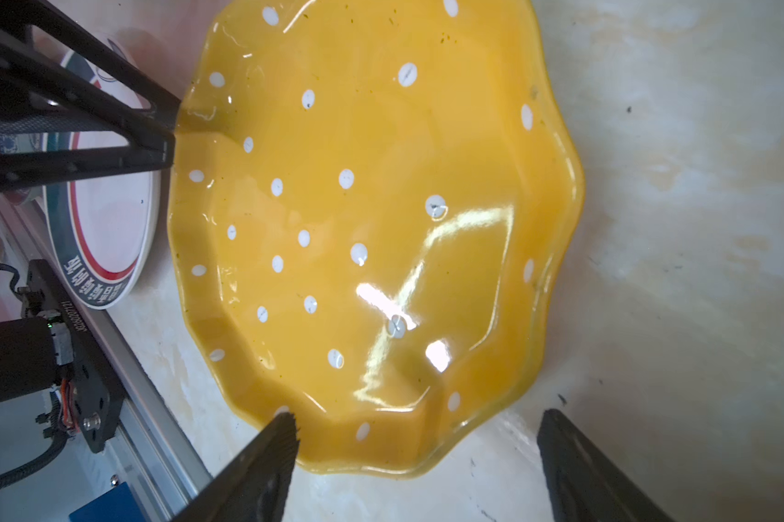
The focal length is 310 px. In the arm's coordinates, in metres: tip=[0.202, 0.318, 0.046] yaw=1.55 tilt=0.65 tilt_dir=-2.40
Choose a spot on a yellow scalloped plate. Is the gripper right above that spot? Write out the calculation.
Yellow scalloped plate: at (376, 192)
Spot straight below the gripper: (441, 397)
Gap right in the image ≈ -0.029 m
Gap up in the image ≈ 0.073 m
Image right, in the arm's axes = (cos(yaw), sin(yaw)) = (cos(1.55), sin(1.55)) = (0.021, 1.000)
Image up, in the arm's axes = (-sin(yaw), cos(yaw)) = (-1.000, 0.021)
Move = gap right × image right + gap up × image up = -0.029 × (0.021, 1.000) + 0.073 × (-1.000, 0.021) = (-0.074, -0.027) m
Target = tip + move = (0.202, 0.318) + (-0.074, -0.027) = (0.128, 0.291) m
Length of the move = √((-0.074)² + (-0.027)²) = 0.079 m
Lined up (within 0.02 m)? 0.079 ≥ 0.02, so no
